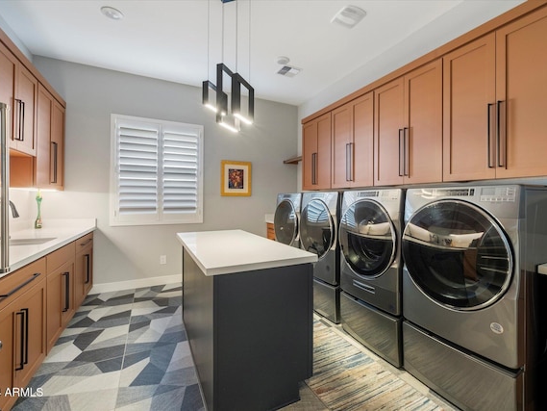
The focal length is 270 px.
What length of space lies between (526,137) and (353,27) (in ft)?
6.18

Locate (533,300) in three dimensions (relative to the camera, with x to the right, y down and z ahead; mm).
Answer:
(1344, 492, 1334)

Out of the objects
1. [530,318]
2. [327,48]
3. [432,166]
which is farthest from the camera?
[327,48]

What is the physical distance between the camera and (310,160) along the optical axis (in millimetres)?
3558

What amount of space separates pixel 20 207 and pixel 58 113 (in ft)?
3.71

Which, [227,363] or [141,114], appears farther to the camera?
[141,114]

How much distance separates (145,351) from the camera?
2221mm

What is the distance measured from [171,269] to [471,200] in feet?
12.2

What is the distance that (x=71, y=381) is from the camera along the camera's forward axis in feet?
6.09

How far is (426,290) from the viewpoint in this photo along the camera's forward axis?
1.71 metres

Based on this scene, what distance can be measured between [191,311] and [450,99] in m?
2.44

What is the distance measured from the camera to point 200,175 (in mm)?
4065

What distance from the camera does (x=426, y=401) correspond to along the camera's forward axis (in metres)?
1.61

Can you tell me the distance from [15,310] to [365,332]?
2.37 m

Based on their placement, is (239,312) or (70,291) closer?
(239,312)

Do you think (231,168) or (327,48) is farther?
(231,168)

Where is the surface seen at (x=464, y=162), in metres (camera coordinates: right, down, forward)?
(1.29, -0.29, 1.75)

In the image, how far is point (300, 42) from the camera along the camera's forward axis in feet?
9.39

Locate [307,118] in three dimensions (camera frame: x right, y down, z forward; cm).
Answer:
(46, -116, 356)

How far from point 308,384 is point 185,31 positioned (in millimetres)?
3294

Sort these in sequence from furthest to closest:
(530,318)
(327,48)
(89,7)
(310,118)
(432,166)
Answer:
(310,118)
(327,48)
(89,7)
(432,166)
(530,318)

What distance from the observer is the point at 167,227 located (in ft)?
12.8

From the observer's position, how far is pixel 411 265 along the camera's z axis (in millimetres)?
1799
